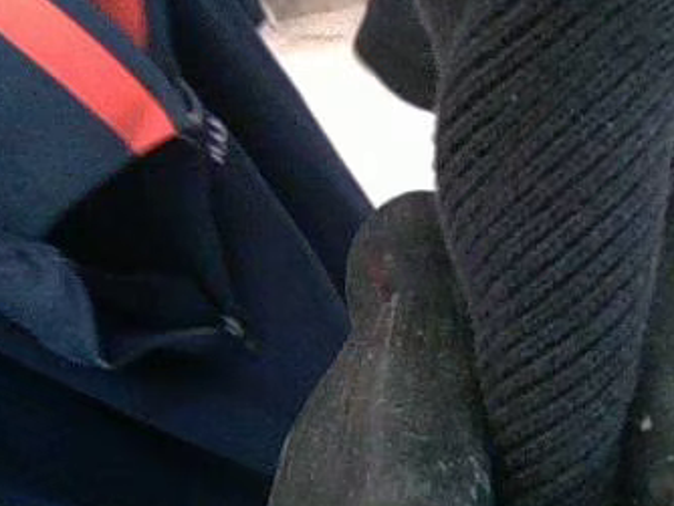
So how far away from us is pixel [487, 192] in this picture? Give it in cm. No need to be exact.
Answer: Looks like 6 centimetres.
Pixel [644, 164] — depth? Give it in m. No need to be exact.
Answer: Depth: 0.06 metres.
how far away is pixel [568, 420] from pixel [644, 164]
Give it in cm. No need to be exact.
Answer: About 2 centimetres apart.
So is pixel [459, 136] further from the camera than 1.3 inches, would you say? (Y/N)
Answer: Y
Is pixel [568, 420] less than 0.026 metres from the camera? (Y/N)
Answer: N
